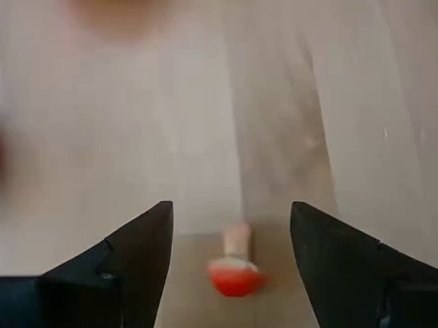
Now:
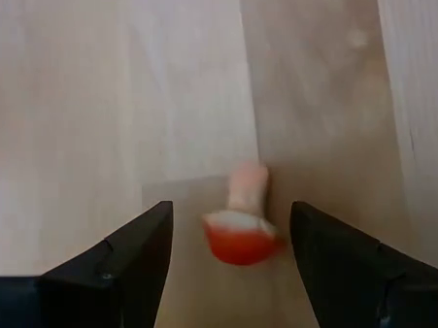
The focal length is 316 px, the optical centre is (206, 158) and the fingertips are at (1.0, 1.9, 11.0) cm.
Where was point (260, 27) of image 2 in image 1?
[246, 128]
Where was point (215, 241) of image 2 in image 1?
[216, 279]
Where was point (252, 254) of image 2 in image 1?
[244, 288]
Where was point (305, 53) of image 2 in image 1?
[276, 149]
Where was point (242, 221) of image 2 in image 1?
[235, 263]
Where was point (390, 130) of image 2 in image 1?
[333, 206]
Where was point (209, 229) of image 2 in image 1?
[212, 270]
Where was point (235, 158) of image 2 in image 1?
[228, 220]
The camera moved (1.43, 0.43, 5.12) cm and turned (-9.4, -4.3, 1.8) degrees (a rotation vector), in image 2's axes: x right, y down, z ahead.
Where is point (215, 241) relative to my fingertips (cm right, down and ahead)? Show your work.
In image 1: (216, 279)
Lens distortion: small
With the camera's turn undone = (216, 279) rotated by (9.4, 4.3, -1.8) degrees = (242, 222)
Shift in x = 242 - 215 = 27 px
Pixels from centre = 242 - 206 = 36 px
Depth = (focal length * move right - pixels from centre * move ahead) / shift = (316 * 1.43 - 36 * 5.12) / 27 = (451.88 - 184.32) / 27 = 267.56 / 27 = 9.9 cm
Right of the camera = (x - centre x) * depth / focal length = (215 - 206) * 9.9 / 316 = 0.3 cm
Down from the camera = (y - centre y) * depth / focal length = (241 - 158) * 9.9 / 316 = 2.6 cm
Offset = (right, down, depth) - fingertips = (0.3, 2.6, 9.9) - (1.0, 1.9, 11.0) = (-0.7, 0.7, -1.1) cm
Would closing now pinch that exact spot? yes
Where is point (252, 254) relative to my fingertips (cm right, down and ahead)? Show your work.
In image 1: (244, 288)
Lens distortion: small
With the camera's turn undone = (244, 288) rotated by (9.4, 4.3, -1.8) degrees = (269, 230)
Shift in y = 230 - 254 = -24 px
Pixels from centre = 230 - 158 = 72 px
Depth = (focal length * move down - pixels from centre * move ahead) / shift = (316 * 0.43 - 72 * 5.12) / (-24) = (135.88 - 368.64) / (-24) = -232.76 / (-24) = 9.7 cm
Right of the camera = (x - centre x) * depth / focal length = (252 - 206) * 9.7 / 316 = 1.4 cm
Down from the camera = (y - centre y) * depth / focal length = (254 - 158) * 9.7 / 316 = 2.9 cm
Offset = (right, down, depth) - fingertips = (1.4, 2.9, 9.7) - (1.0, 1.9, 11.0) = (0.4, 1.0, -1.3) cm
Would closing now pinch that exact spot? yes
